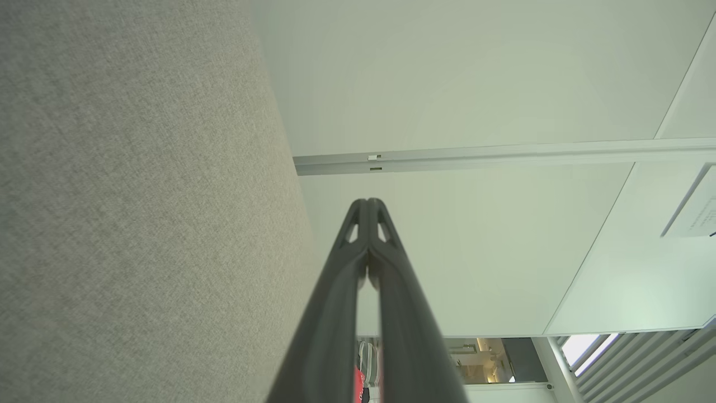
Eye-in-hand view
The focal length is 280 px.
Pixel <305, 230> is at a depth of 47 centimetres.
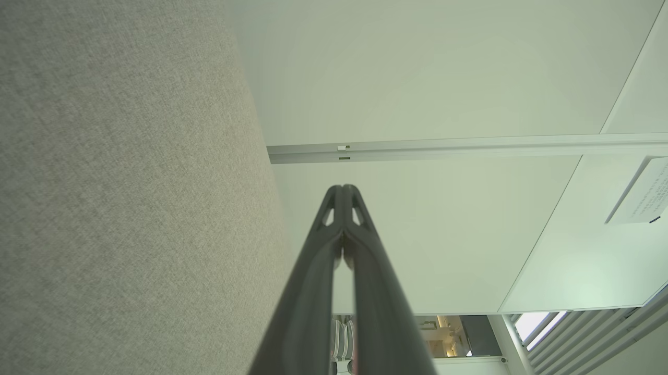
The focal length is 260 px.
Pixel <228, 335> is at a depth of 28 centimetres.
